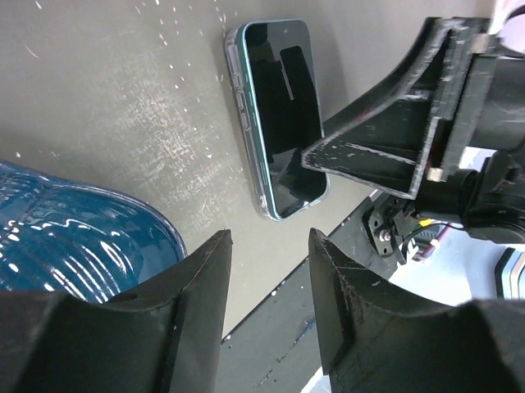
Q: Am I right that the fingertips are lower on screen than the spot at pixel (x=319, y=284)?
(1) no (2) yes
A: 1
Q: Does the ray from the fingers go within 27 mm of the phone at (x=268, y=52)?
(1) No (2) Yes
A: 2
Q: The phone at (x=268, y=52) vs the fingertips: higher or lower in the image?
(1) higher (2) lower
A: 1
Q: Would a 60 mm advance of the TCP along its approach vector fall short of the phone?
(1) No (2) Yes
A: 2
